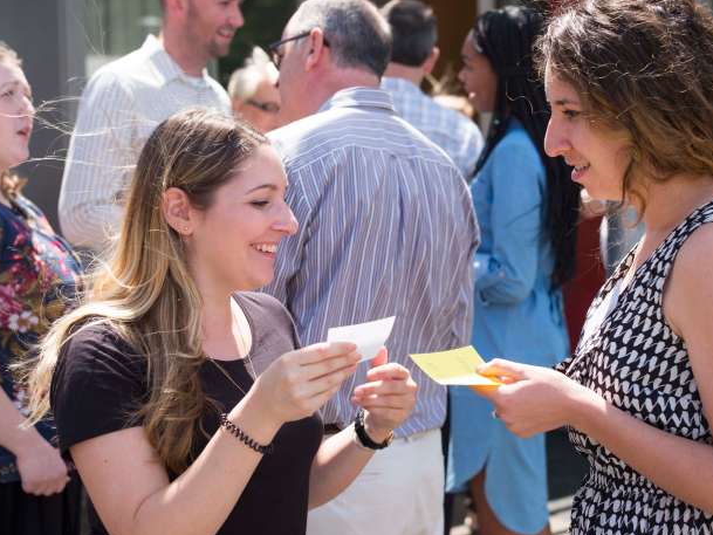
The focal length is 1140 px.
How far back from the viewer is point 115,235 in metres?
2.46

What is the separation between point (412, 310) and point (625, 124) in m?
1.28

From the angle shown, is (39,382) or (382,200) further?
(382,200)

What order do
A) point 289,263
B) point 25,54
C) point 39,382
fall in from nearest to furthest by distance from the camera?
point 39,382 < point 289,263 < point 25,54

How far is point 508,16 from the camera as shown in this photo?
14.1 feet

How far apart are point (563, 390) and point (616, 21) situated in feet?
2.22

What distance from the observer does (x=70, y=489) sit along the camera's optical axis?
138 inches

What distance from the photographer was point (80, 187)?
3.89 metres

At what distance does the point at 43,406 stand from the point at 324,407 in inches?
33.4

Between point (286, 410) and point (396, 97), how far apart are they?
326 centimetres

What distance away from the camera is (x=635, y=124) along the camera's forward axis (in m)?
2.04

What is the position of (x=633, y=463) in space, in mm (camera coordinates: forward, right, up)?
(1961, 483, -341)

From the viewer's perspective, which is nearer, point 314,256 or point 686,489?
point 686,489

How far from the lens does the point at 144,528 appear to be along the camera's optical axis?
193cm

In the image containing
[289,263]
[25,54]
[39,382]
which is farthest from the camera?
[25,54]

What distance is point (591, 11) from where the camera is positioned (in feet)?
6.88

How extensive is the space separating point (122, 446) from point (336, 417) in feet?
3.61

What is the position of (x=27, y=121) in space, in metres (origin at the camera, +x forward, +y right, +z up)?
(3.52, -1.01, 0.45)

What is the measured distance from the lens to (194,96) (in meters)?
4.32

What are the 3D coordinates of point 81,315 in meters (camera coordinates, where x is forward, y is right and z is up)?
(2.12, -0.51, -0.09)

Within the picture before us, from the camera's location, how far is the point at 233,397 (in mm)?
2152

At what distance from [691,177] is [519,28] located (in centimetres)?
230

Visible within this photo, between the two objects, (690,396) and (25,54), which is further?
(25,54)
